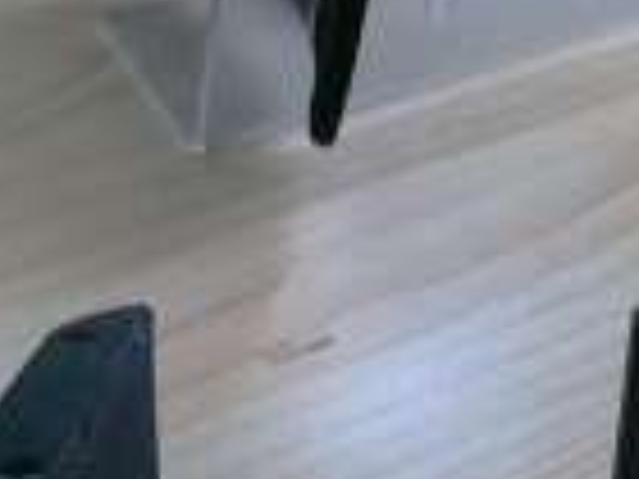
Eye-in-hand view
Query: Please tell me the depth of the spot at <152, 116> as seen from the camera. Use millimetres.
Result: About 275 mm from the camera.
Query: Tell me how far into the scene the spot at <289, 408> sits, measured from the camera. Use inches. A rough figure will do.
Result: Close to 9 in.
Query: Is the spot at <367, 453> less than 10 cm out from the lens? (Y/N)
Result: N
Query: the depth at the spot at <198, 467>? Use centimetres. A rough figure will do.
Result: 21 cm, roughly.
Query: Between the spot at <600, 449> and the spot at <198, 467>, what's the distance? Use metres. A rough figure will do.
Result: The distance is about 0.09 m.
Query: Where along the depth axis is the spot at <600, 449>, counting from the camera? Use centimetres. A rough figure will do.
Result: I'd estimate 23 cm.
